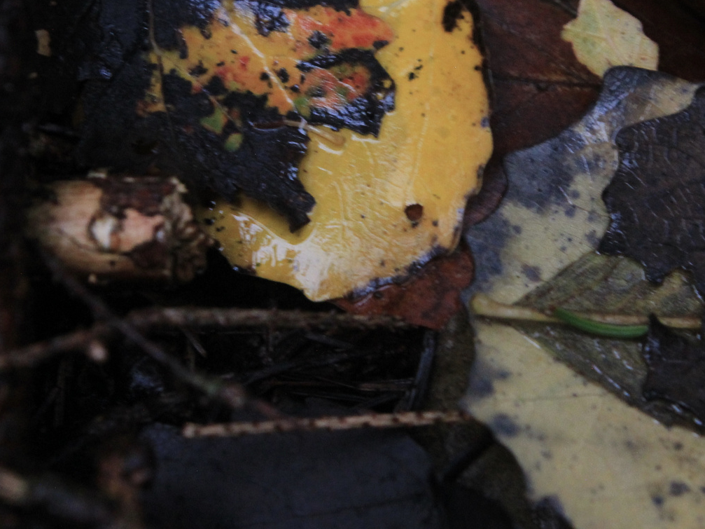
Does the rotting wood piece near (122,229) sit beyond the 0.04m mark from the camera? yes
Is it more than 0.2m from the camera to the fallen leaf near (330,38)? no
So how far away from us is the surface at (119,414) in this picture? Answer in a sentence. It's roughly 0.106m from the lens.
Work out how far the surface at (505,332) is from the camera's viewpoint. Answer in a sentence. I'd estimate 0.109m.
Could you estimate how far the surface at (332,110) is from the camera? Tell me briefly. Looks like 0.114m.
